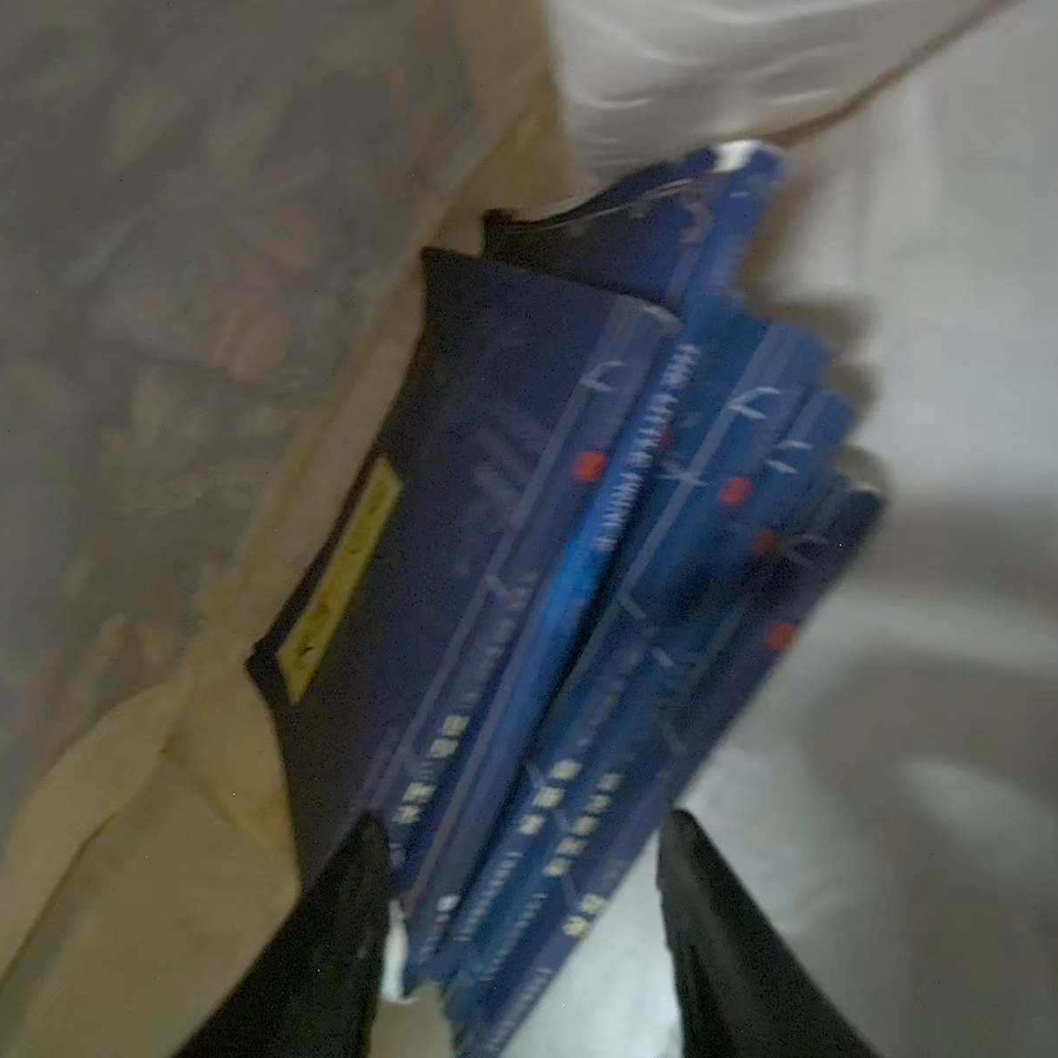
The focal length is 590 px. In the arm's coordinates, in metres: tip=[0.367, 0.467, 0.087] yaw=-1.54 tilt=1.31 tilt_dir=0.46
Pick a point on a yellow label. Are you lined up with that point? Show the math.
Yellow label: at (302, 648)
Going straight down, the gripper lands at: (805, 884)
Offset right in the image ≈ -0.127 m
Offset up in the image ≈ 0.075 m
Image right, in the arm's axes = (cos(yaw), sin(yaw)) = (cos(-1.54), sin(-1.54)) = (0.031, -1.000)
Image up, in the arm's axes = (-sin(yaw), cos(yaw)) = (1.000, 0.031)
Move = offset right · image right + offset up · image up = -0.127 · (0.031, -1.000) + 0.075 · (1.000, 0.031) = (0.071, 0.129) m
Goal = tip + move = (0.367, 0.467) + (0.071, 0.129) = (0.438, 0.596) m
Length of the move = √(0.071² + 0.129²) = 0.147 m
Lined up (within 0.02 m)? 0.147 ≥ 0.02, so no
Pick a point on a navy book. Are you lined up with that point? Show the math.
Navy book: at (379, 659)
Going straight down, the gripper lands at: (805, 884)
Offset right in the image ≈ -0.073 m
Offset up in the image ≈ 0.055 m
Image right, in the arm's axes = (cos(yaw), sin(yaw)) = (cos(-1.54), sin(-1.54)) = (0.031, -1.000)
Image up, in the arm's axes = (-sin(yaw), cos(yaw)) = (1.000, 0.031)
Move = offset right · image right + offset up · image up = -0.073 · (0.031, -1.000) + 0.055 · (1.000, 0.031) = (0.053, 0.075) m
Goal = tip + move = (0.367, 0.467) + (0.053, 0.075) = (0.420, 0.542) m
Length of the move = √(0.053² + 0.075²) = 0.092 m
Lined up (within 0.02 m)? 0.092 ≥ 0.02, so no
